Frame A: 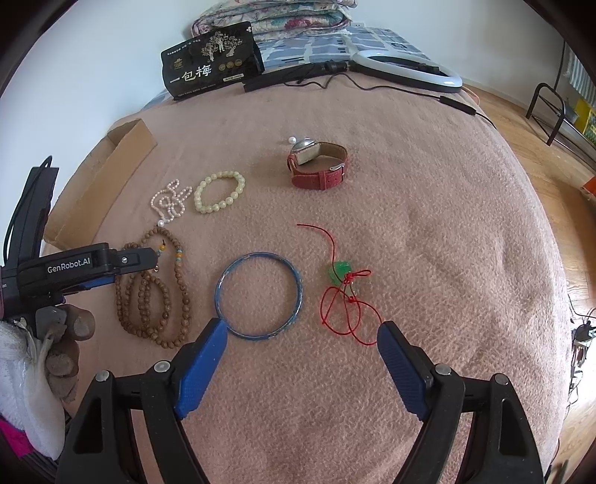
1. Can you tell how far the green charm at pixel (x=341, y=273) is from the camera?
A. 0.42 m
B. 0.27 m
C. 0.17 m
C
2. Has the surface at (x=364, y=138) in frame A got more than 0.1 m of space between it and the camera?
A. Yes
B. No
A
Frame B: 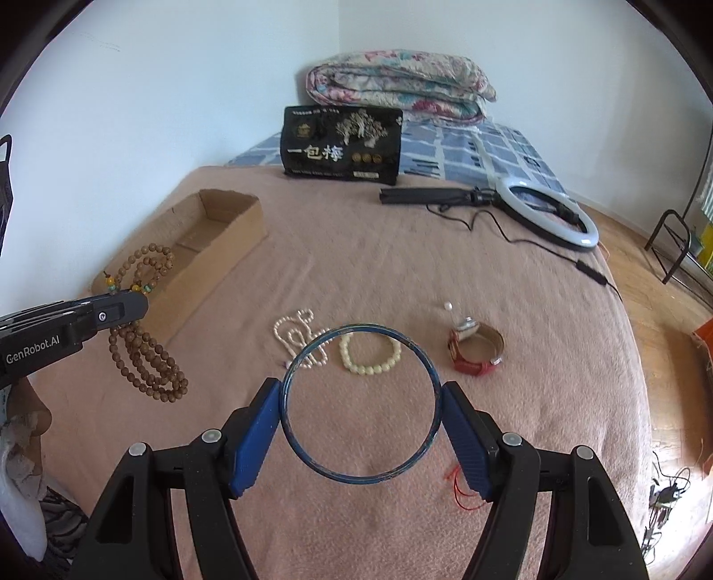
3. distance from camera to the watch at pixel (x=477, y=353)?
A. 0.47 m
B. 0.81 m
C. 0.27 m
C
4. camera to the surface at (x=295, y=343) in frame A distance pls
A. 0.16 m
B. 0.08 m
A
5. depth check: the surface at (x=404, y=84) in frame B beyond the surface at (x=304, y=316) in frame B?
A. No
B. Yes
B
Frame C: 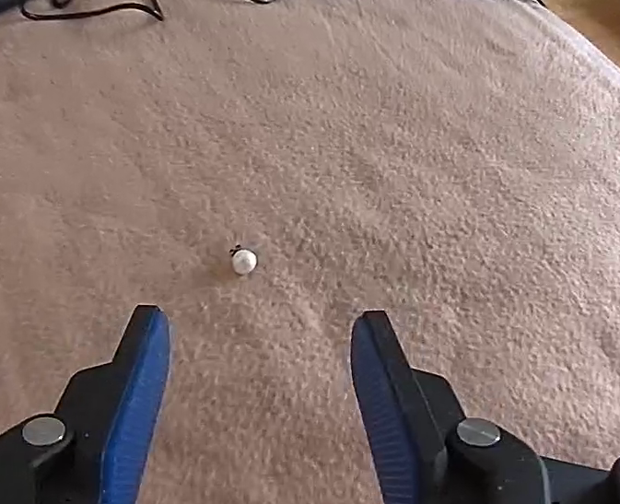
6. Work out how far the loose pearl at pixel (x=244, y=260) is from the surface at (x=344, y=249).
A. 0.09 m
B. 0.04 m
B
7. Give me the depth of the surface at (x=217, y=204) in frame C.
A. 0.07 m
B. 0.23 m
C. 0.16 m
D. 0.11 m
B
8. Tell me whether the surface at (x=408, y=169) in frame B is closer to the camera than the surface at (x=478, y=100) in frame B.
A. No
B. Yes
B
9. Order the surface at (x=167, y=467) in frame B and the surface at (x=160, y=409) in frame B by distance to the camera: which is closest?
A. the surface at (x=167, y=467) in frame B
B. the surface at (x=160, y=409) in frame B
A
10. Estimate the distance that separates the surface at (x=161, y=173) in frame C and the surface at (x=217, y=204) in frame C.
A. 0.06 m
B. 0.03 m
B
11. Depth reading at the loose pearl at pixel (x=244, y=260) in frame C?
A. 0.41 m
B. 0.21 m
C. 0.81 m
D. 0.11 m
B
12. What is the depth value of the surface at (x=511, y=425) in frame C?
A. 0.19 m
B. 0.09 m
A
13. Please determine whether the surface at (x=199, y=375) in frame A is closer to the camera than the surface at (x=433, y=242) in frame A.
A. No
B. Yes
B
